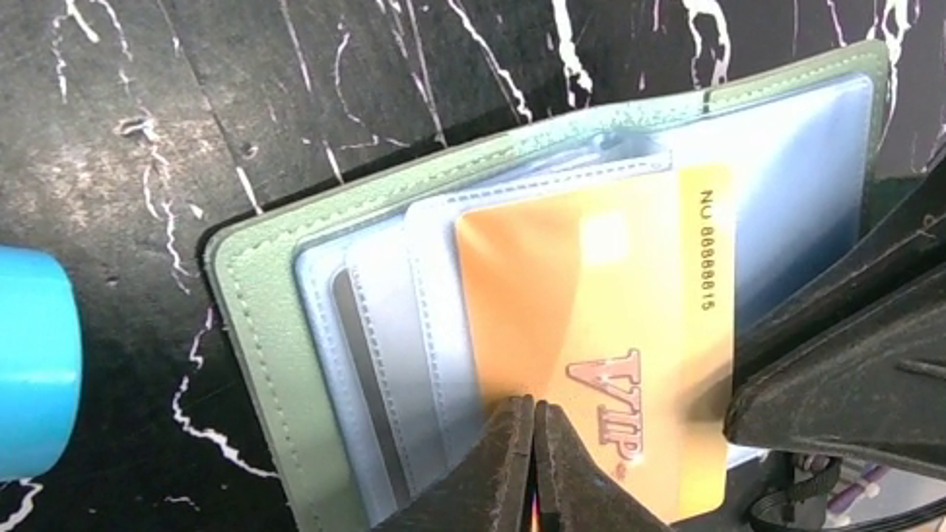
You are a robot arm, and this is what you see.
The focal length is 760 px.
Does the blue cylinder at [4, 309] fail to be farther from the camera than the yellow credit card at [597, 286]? yes
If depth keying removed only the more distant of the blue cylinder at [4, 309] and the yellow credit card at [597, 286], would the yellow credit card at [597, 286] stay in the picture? no
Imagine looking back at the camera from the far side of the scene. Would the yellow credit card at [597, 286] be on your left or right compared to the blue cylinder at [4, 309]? left
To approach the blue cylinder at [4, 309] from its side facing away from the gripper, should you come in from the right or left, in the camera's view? left
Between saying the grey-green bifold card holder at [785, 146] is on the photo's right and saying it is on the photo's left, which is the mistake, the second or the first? the second
